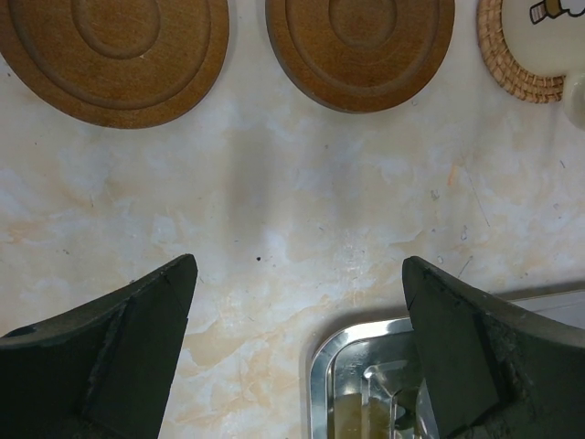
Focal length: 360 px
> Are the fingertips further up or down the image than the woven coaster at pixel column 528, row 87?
Down
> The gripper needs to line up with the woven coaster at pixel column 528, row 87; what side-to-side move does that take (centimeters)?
Right by 15.1 cm
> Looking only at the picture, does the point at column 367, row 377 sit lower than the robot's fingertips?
Yes
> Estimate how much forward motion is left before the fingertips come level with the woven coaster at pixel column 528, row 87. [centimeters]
13.8 cm
